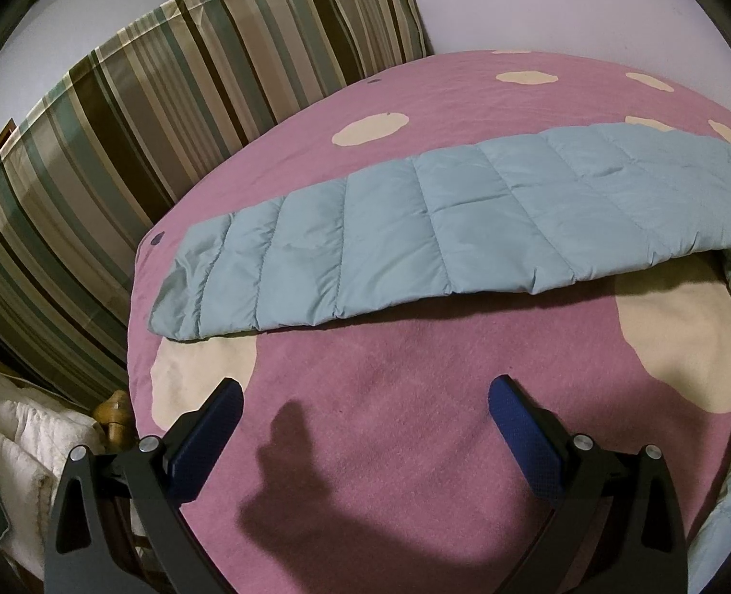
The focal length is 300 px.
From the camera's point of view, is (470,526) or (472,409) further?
(472,409)

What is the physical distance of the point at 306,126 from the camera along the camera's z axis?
1.463ft

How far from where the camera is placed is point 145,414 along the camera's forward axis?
5.72 inches

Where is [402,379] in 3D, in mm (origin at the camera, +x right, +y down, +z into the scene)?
(15, 33, 115)

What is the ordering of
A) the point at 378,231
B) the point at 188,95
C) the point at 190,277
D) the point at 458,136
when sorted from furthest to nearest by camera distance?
the point at 188,95, the point at 458,136, the point at 190,277, the point at 378,231

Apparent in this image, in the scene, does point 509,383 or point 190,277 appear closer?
point 509,383

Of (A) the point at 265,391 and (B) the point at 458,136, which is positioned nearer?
(A) the point at 265,391

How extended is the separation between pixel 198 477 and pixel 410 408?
0.262 feet

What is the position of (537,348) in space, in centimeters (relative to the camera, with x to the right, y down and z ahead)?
(6.9, 2.0, 10.2)

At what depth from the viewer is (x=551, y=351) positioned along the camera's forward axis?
0.099m

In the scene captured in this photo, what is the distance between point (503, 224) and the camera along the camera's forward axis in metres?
0.130

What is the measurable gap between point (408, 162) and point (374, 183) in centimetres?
3.3

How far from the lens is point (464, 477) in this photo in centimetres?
8.4

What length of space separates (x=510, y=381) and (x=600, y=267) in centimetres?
6.3

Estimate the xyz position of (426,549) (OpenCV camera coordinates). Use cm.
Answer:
(2.0, 8.4, 7.0)

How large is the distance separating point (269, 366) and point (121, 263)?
585 millimetres

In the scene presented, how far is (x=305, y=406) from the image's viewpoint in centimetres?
12.0

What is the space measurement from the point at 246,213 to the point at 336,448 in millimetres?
196

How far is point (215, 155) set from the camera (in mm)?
517

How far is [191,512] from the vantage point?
0.095m

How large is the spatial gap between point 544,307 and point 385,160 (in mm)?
206

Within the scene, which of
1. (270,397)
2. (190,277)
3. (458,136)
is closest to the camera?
(270,397)

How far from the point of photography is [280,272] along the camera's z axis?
16.6cm
